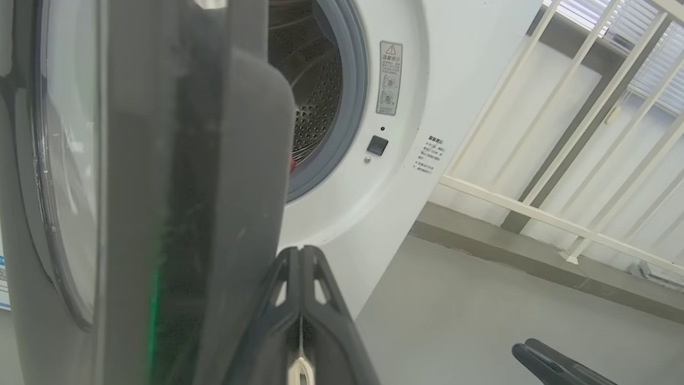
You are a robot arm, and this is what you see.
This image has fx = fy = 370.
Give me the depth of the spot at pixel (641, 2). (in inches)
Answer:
44.6 inches
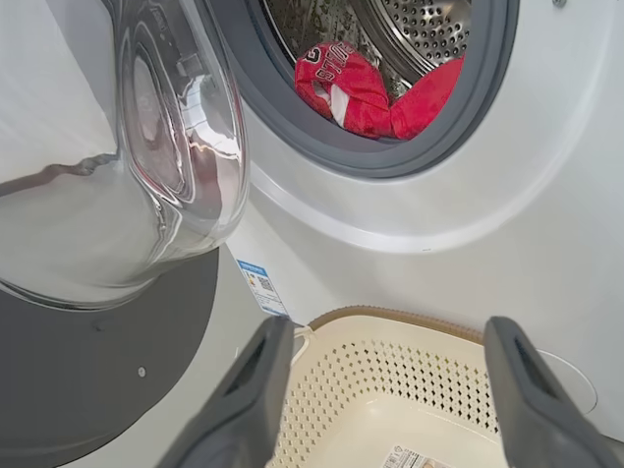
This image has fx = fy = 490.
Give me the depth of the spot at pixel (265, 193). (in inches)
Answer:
22.8 inches
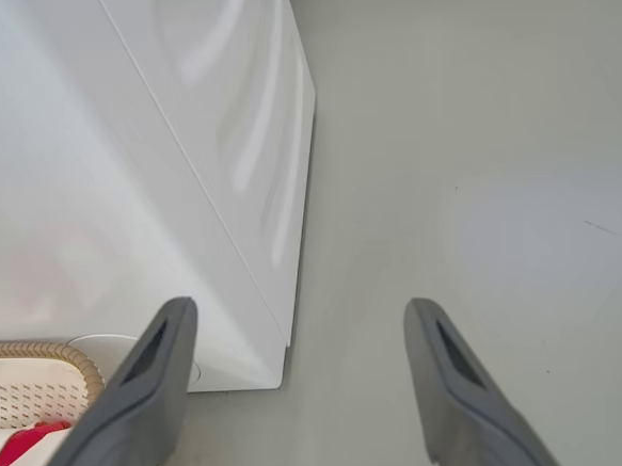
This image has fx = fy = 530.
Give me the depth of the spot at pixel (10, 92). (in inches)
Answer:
8.0 inches
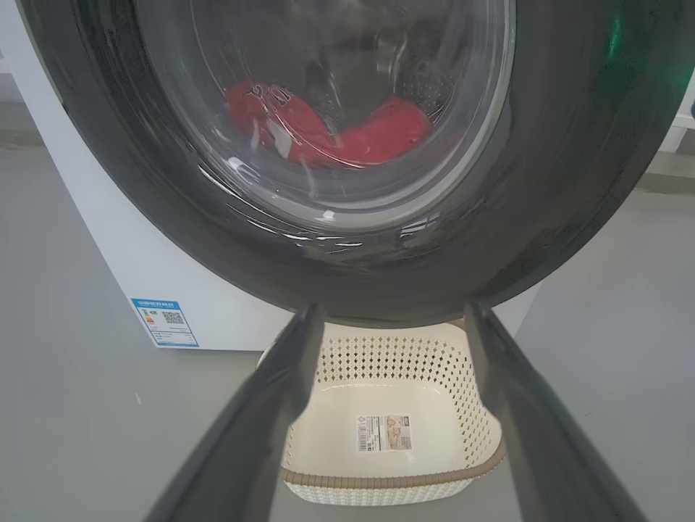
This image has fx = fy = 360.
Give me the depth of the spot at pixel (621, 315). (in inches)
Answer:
25.7 inches
